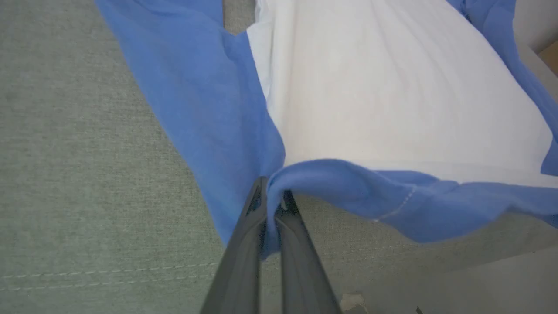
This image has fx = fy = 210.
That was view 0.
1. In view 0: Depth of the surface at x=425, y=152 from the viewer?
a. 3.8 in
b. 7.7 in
b. 7.7 in
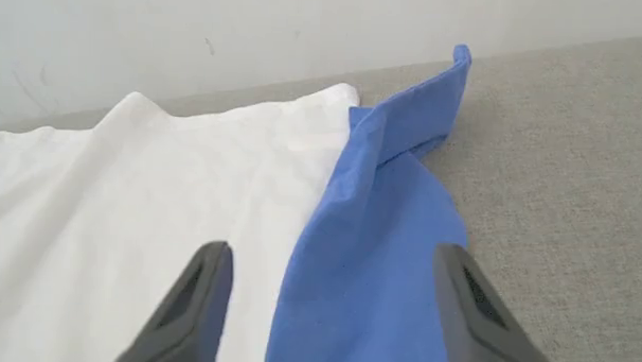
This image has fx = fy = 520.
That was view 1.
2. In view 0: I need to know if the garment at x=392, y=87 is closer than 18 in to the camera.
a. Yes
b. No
a. Yes
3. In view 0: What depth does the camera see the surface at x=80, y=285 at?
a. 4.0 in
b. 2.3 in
a. 4.0 in
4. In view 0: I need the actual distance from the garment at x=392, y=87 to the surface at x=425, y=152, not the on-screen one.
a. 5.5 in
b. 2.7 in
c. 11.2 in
b. 2.7 in
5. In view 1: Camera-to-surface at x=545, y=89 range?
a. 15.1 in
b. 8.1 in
a. 15.1 in
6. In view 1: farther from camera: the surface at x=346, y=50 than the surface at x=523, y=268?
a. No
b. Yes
b. Yes
